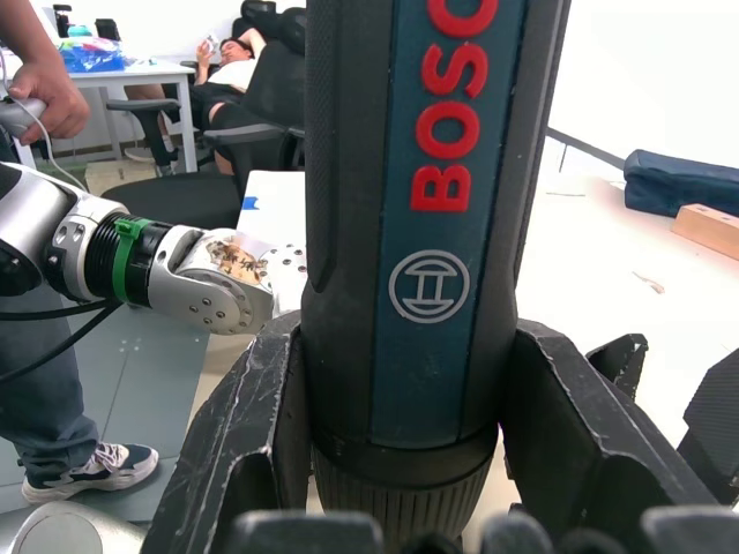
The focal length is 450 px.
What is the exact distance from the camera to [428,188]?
0.199ft

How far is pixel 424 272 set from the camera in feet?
0.21

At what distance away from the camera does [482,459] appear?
8.0cm

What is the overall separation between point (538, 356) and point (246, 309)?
223 mm

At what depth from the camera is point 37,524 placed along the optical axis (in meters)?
0.29

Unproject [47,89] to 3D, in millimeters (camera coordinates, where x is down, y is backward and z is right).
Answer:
(-221, -525, -380)

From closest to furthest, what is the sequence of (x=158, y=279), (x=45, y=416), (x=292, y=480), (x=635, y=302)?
(x=292, y=480) → (x=158, y=279) → (x=635, y=302) → (x=45, y=416)

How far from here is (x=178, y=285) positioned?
26.9cm

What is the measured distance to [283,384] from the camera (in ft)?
0.21

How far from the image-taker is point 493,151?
0.197 feet

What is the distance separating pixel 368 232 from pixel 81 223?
27.1cm

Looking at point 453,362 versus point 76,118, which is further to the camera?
point 76,118

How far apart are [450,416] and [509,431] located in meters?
0.01

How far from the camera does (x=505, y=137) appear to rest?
6.0cm

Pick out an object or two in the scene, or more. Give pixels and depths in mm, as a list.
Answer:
- person (42,398): 780 mm
- red label (454,114): 58 mm

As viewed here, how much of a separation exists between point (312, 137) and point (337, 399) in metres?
0.04

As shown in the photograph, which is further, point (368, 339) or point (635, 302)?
point (635, 302)

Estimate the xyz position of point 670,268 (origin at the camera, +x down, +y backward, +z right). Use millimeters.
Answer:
(-9, -472, 315)
